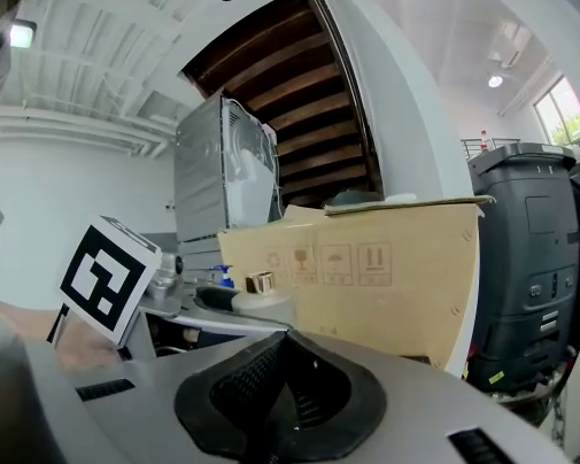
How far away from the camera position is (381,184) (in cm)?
208.1

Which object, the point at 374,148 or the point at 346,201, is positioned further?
the point at 374,148

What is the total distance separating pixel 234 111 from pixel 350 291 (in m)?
1.08

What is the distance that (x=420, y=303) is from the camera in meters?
0.22

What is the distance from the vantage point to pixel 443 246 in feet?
0.66

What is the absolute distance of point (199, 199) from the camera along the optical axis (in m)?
0.85

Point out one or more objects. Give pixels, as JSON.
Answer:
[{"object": "black-and-white square marker cube", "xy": [108, 280]}]

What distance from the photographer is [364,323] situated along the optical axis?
0.865 feet

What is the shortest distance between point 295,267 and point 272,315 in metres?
0.17

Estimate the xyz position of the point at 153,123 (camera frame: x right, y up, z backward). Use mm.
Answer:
(-1541, 1285, -1510)

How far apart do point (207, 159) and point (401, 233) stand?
36.59 inches

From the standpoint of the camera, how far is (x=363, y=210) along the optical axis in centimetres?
24.2

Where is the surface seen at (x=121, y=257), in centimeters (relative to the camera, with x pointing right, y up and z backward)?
(-10.3, -1.4, -7.9)

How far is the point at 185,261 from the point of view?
929mm

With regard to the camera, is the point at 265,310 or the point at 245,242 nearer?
the point at 265,310

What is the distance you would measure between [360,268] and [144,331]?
10.56 inches

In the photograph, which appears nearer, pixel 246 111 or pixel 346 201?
pixel 246 111

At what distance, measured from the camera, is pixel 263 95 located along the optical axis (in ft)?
4.70
